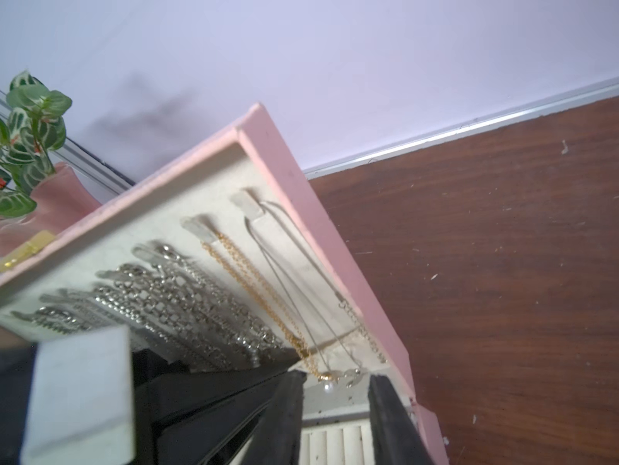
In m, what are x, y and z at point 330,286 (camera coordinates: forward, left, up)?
(0.131, -0.011, -0.025)

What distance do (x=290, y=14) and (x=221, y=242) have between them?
34.2 cm

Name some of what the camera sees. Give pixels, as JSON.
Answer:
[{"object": "thread-thin jewelry chain", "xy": [354, 372]}]

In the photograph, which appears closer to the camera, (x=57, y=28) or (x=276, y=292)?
(x=276, y=292)

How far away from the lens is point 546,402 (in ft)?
0.593

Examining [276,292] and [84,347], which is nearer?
[84,347]

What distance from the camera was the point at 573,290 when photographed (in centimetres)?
20.6

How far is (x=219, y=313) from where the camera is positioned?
0.480 feet

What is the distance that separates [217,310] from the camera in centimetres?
14.5

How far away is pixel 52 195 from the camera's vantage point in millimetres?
361

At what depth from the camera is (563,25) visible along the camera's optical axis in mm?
265

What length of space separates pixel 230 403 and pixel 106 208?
10.8 centimetres

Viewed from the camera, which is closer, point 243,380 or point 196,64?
point 243,380

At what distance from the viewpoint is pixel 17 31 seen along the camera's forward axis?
467 mm

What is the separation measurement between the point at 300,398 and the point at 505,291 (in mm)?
235

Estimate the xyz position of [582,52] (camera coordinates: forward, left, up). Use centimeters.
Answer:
(27.6, -31.1, 19.1)

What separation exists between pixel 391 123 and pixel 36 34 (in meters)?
0.603

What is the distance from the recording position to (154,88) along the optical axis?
1.576 feet
